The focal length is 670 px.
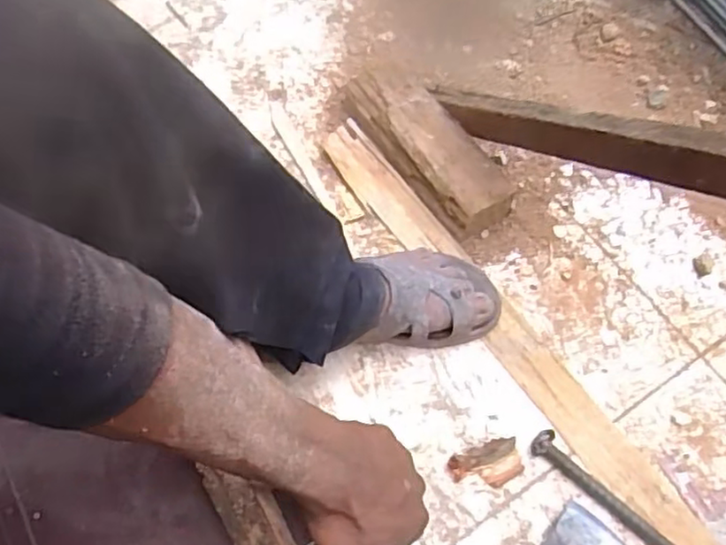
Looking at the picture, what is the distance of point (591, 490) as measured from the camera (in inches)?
24.89

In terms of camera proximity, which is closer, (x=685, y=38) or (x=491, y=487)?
(x=491, y=487)

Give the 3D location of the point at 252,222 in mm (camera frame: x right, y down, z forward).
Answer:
(-73, -33, 441)

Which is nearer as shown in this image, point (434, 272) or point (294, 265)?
point (294, 265)

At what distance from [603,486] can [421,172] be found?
14.25 inches

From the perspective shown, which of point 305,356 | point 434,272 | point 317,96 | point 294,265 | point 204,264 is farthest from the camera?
point 317,96

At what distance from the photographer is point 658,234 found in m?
0.763

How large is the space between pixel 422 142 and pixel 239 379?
1.501ft

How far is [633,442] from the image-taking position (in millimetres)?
655

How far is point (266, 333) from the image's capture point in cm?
52.7

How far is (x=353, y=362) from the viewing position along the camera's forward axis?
2.215ft

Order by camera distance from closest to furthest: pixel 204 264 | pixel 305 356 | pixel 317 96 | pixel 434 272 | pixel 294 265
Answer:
1. pixel 204 264
2. pixel 294 265
3. pixel 305 356
4. pixel 434 272
5. pixel 317 96

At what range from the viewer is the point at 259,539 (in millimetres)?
451

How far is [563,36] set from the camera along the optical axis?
87.7cm

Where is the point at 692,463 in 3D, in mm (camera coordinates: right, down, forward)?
(316, 183, 651)

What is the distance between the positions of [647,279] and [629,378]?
0.120 metres

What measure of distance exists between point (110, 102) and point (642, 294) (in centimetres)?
60.2

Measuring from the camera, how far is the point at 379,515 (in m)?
0.413

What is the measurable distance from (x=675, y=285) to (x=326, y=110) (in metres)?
0.441

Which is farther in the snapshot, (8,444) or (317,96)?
(317,96)

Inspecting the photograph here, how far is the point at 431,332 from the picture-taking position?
2.108 ft

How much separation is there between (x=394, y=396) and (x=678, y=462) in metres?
0.278

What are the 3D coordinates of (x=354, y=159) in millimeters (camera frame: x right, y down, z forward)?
(-10, -129, 763)
